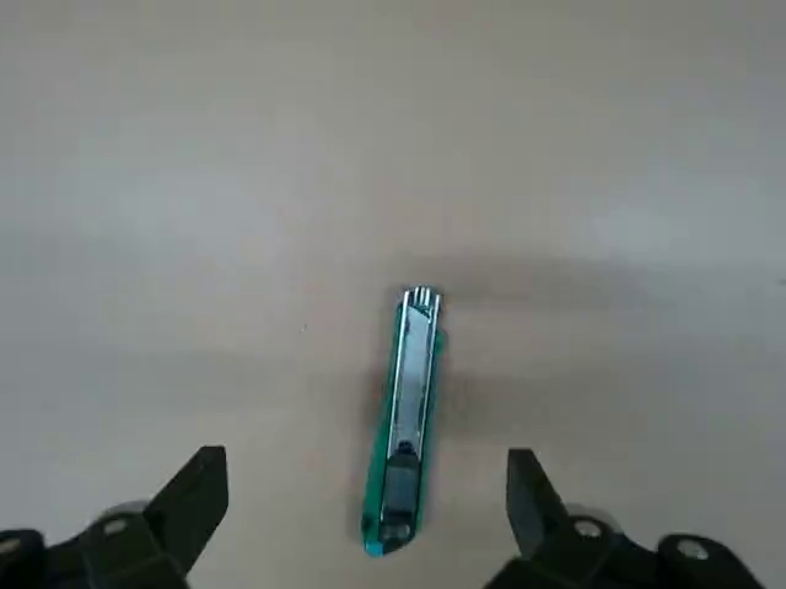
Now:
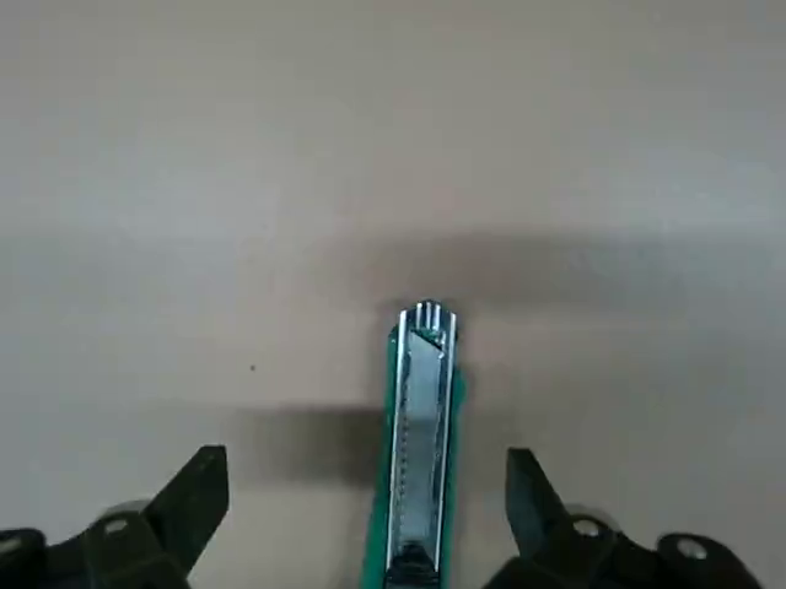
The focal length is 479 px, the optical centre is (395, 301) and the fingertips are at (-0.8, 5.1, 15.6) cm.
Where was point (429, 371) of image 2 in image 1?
[421, 335]
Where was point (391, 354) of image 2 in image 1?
[396, 323]
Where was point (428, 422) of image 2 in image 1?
[417, 375]
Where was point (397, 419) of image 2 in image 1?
[397, 374]
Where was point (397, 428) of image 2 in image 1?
[397, 381]
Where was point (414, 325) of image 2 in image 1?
[412, 303]
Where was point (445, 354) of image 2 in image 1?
[431, 321]
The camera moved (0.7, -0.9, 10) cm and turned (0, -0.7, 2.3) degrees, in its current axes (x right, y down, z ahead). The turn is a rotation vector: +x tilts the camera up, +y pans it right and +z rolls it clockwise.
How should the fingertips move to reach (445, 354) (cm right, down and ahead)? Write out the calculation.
Same point in image 1: (431, 321)
Lens distortion: small
Corrected for the turn = (431, 321) rotated by (0, 0.7, -2.3) degrees = (438, 319)
Parallax in y = 319 − 354 = -35 px
Pixels from centre = 319 − 301 = 18 px
Depth = (focal length × move down − pixels from centre × move ahead) ÷ parallax = (479 × (-0.9) − 18 × 10) ÷ (-35) = (-431.1 − 180) ÷ (-35) = -611.1 ÷ (-35) = 17.5 cm
Right of the camera = (x − centre x) × depth ÷ focal length = (445 − 395) × 17.5 ÷ 479 = 1.8 cm
Down from the camera = (y − centre y) × depth ÷ focal length = (354 − 301) × 17.5 ÷ 479 = 1.9 cm
From the fingertips = (right, down, depth) − fingertips = (1.8, 1.9, 17.5) − (-0.8, 5.1, 15.6) = (2.6, -3.2, 1.9) cm
Between the fingers? no
